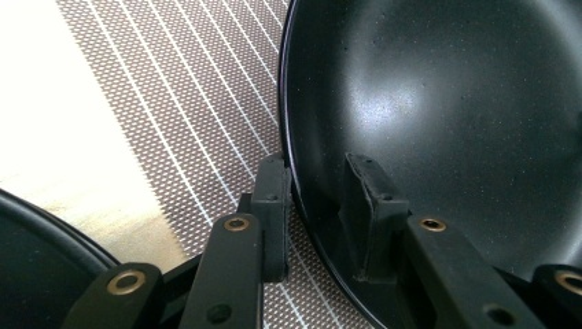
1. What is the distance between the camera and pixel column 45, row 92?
11.3 centimetres
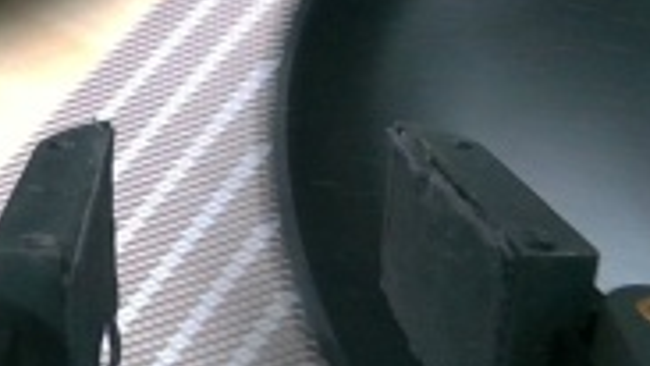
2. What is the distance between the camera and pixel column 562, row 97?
18.8 centimetres
